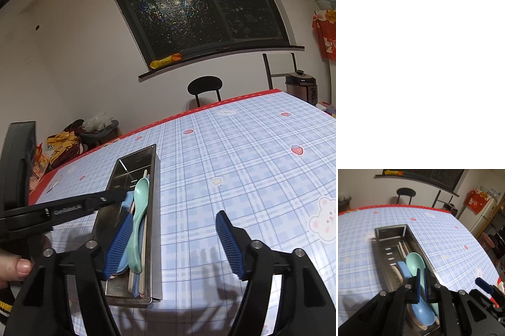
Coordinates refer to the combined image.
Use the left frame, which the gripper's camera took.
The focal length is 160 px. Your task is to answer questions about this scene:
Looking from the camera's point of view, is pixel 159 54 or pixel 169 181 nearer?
pixel 169 181

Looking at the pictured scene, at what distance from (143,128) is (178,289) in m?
0.538

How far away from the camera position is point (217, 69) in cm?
103.0

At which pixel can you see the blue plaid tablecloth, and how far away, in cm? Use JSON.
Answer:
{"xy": [252, 168], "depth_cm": 22.7}

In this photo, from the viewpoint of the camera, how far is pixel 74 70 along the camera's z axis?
1013 mm

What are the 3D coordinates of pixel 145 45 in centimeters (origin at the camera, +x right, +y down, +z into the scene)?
(-19.5, -100.3, 100.6)

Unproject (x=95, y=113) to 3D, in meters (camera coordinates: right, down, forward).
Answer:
(-0.650, -0.491, 1.254)

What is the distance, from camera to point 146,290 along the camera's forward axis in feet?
0.357

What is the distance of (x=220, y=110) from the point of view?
0.456 m

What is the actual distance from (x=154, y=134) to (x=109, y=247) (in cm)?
43.2

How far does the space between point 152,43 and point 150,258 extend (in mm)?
1409

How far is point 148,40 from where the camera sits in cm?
98.4

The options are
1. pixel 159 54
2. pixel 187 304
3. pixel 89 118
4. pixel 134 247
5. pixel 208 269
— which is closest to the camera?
pixel 187 304

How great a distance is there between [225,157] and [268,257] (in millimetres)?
232

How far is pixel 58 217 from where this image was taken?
0.321ft

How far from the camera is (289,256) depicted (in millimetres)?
60

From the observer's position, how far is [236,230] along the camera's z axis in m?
0.087

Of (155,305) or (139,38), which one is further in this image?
(139,38)
